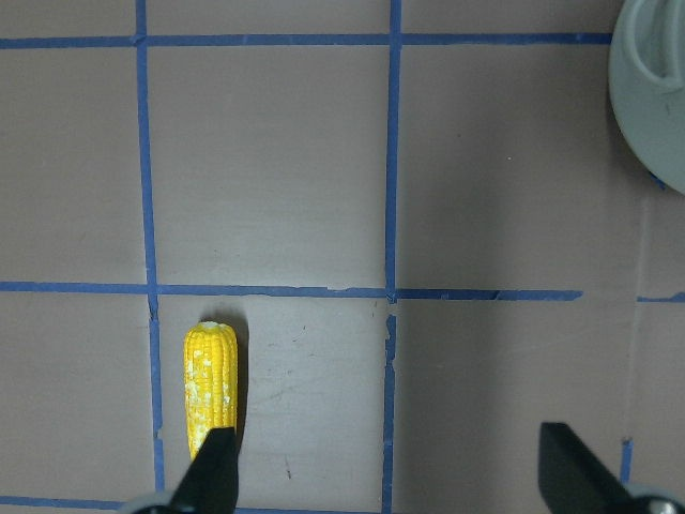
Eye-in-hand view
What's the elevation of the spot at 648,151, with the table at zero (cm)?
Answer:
Approx. 4.2 centimetres.
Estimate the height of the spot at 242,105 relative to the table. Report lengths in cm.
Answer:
Approx. 0.0 centimetres.
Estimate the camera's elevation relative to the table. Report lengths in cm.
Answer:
Approx. 48.2 centimetres.
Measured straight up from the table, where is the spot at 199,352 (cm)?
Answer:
Approx. 4.8 centimetres.
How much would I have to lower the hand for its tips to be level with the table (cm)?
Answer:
Approx. 33.0 centimetres.
